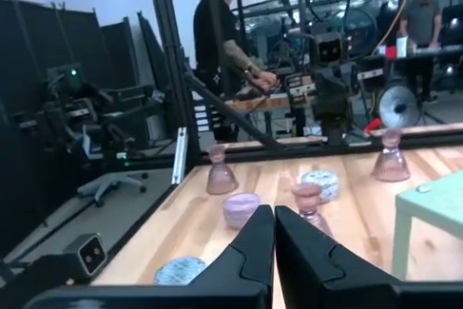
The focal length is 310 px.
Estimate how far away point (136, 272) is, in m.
0.43
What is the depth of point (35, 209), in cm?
256.5
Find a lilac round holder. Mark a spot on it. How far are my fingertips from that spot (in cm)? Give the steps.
Where the fingertips would meet: at (279, 222), depth ~ 10.9 cm
Lilac round holder: at (241, 204), depth ~ 48.9 cm
Forward = object depth - fingertip depth = 48.9 - 10.9 = 38.0 cm
Right of the fingertips ~ -2.2 cm
Down from the fingertips ~ 3.8 cm
Straight-line distance = sqrt(forward**2 + right**2 + down**2) = sqrt(38.0**2 + (-2.2)**2 + 3.8**2) = 38.3 cm
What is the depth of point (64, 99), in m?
0.71
